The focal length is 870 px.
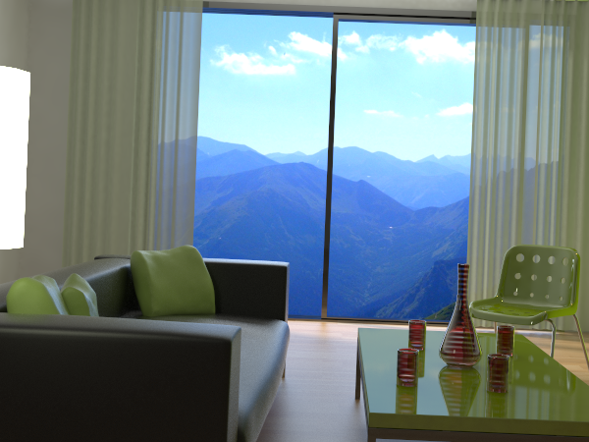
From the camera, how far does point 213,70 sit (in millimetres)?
12810

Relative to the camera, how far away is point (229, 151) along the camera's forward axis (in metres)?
12.9

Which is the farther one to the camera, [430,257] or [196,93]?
[430,257]

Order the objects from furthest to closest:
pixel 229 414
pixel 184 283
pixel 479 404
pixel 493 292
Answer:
pixel 493 292, pixel 184 283, pixel 479 404, pixel 229 414

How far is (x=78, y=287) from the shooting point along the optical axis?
3.18 metres

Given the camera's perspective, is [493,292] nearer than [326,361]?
No

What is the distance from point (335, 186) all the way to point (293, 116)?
1218 millimetres

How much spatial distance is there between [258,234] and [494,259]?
21.8 ft

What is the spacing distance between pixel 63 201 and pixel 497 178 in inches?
134

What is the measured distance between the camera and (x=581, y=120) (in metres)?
6.60

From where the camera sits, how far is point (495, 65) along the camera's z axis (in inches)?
260

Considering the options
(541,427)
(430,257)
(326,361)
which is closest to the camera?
(541,427)

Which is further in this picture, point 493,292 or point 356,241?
point 356,241

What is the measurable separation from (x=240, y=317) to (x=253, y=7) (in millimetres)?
3272

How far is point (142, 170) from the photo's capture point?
6772mm

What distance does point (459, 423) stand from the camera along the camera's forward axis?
261 cm

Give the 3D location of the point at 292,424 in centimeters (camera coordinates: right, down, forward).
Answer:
(-1, 88, 378)

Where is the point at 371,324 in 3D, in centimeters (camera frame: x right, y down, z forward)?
(60, 81, 679)

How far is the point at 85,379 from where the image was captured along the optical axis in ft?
7.33

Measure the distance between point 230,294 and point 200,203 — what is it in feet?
27.5

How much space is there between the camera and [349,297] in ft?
42.9

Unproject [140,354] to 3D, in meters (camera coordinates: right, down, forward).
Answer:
(-0.39, 0.33, 2.23)

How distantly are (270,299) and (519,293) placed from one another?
144 centimetres
